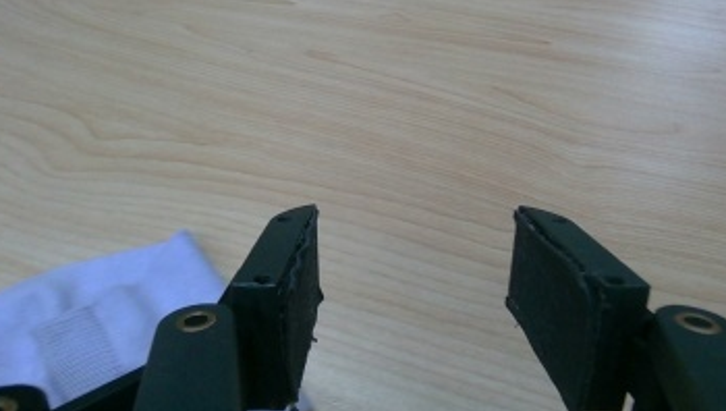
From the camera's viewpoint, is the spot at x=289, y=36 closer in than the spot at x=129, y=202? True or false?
false
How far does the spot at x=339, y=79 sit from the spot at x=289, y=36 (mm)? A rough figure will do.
60 millimeters
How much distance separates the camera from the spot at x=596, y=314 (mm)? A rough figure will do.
68 millimeters
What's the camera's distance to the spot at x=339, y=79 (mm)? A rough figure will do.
262 millimeters
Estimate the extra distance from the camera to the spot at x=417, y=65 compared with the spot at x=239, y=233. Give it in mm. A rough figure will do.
74 millimeters
